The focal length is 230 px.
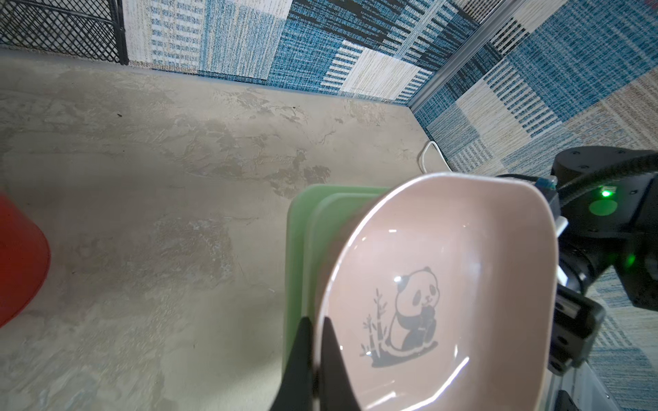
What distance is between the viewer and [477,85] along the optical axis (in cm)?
67.6

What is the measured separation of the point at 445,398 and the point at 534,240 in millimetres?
100

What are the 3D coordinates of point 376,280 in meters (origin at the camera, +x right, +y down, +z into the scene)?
(0.030, 0.039, 0.119)

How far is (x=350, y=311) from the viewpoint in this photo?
0.11m

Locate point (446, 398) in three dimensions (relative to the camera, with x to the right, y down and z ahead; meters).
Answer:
(0.077, 0.111, 0.138)

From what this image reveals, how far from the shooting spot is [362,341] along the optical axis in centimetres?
11.8

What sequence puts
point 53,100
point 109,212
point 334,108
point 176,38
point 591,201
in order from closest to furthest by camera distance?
point 591,201 → point 109,212 → point 53,100 → point 176,38 → point 334,108

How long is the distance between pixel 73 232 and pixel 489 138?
0.88 metres

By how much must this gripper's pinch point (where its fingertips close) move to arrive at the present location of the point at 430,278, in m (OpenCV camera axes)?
(0.063, -0.008, 0.036)

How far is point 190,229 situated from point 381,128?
498 millimetres

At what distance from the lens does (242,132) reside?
0.36m

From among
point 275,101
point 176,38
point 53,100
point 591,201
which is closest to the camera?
point 591,201

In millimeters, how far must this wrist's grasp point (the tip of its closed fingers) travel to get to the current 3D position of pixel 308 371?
28

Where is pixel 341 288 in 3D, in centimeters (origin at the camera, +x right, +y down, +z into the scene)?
(1.1, 4.0, 10.9)

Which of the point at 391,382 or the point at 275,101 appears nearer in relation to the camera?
the point at 391,382

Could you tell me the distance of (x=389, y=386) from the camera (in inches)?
4.97

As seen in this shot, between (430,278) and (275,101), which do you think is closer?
(430,278)

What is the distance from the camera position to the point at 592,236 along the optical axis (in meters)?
0.21

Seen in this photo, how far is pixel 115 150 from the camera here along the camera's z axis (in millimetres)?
261

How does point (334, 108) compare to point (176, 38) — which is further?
point (334, 108)

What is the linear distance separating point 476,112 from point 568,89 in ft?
0.62

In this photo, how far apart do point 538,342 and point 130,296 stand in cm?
30.3

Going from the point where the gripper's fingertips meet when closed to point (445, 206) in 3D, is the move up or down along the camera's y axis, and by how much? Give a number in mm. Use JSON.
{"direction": "up", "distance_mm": 47}

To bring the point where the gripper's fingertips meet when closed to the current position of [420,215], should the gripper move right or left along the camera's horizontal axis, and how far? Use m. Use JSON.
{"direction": "right", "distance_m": 0.053}

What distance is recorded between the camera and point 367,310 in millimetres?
118

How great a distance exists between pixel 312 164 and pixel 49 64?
347mm

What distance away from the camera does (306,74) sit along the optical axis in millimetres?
503
